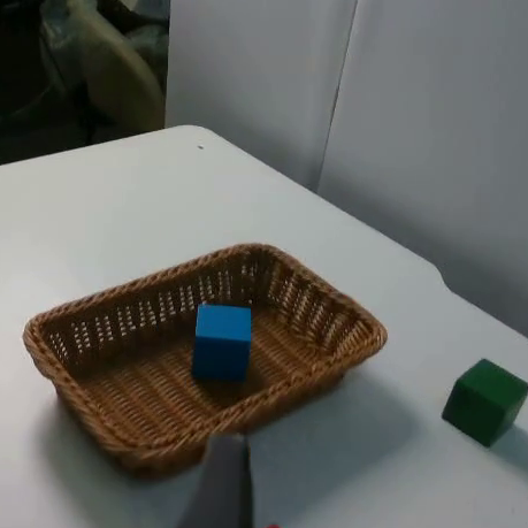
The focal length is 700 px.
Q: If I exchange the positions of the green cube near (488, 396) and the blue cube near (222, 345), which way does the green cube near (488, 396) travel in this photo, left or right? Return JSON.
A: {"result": "left"}
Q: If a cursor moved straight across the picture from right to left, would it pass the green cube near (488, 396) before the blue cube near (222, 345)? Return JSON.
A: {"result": "yes"}
